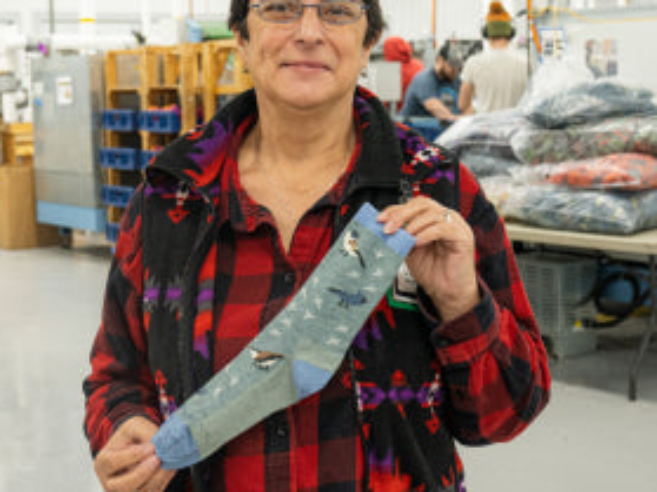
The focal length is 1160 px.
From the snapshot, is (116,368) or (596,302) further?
(596,302)

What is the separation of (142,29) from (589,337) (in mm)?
13385

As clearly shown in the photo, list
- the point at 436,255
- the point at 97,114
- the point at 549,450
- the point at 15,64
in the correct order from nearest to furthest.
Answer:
the point at 436,255
the point at 549,450
the point at 97,114
the point at 15,64

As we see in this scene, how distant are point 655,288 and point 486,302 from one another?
4316 millimetres

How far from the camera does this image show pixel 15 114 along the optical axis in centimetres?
1151

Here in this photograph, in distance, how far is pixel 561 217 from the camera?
17.2 ft

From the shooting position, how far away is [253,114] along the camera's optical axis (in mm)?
1579

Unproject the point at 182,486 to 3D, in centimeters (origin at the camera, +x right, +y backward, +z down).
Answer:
(-17, -139, 29)

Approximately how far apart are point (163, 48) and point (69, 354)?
352cm

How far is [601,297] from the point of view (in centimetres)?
592

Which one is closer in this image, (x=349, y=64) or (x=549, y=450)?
(x=349, y=64)

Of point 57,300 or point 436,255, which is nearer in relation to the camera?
point 436,255

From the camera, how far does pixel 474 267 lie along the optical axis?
134cm

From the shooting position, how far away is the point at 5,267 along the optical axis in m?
9.16

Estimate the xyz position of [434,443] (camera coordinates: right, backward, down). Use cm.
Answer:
(13, -143, 24)

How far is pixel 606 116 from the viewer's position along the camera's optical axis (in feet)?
17.9

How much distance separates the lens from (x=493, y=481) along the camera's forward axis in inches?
164

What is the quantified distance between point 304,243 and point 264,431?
23cm

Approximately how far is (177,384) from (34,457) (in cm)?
332

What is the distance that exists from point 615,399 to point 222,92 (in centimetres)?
430

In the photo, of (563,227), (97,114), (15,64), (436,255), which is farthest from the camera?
(15,64)

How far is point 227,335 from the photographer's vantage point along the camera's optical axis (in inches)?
54.2

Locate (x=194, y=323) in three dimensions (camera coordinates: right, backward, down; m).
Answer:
(-0.16, -1.39, 0.09)
